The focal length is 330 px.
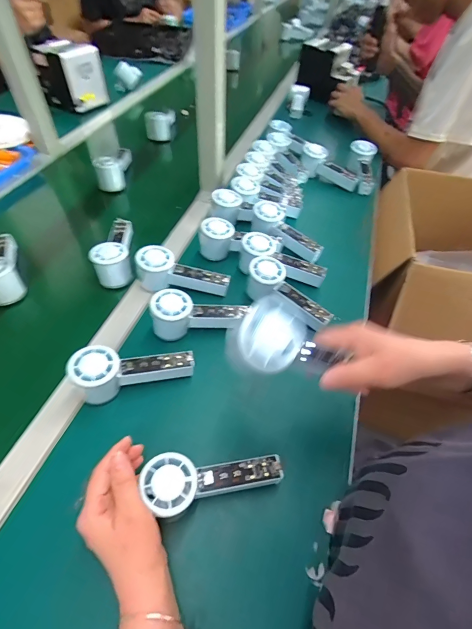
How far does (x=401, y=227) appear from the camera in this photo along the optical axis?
0.864m

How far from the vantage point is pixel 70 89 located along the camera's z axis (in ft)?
3.118

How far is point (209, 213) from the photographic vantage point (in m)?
0.661

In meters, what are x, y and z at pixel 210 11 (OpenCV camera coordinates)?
(-0.039, -0.461, 0.505)

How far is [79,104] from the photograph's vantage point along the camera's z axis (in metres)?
0.965

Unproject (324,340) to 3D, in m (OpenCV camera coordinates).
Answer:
(0.088, 0.026, 0.331)

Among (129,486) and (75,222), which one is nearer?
(129,486)

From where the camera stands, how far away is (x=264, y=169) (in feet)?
2.517

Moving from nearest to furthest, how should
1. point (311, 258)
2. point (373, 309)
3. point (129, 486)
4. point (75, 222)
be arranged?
point (129, 486) → point (311, 258) → point (373, 309) → point (75, 222)

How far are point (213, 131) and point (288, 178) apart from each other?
0.218 meters

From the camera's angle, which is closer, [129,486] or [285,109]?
[129,486]

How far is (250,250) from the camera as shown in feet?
1.872

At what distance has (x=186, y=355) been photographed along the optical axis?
0.456 m

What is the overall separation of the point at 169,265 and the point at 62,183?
62.3cm

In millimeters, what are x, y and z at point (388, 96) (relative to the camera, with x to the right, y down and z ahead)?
(603, -861, 1310)

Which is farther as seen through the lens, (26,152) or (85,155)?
(85,155)

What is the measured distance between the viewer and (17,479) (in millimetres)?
394

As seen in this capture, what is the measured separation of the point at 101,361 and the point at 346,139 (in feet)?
3.250

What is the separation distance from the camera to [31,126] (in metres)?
0.788

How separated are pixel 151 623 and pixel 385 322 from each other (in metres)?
0.624

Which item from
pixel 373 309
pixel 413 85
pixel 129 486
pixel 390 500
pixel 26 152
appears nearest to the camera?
pixel 390 500

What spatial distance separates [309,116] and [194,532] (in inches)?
48.22

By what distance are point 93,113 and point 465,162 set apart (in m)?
1.165
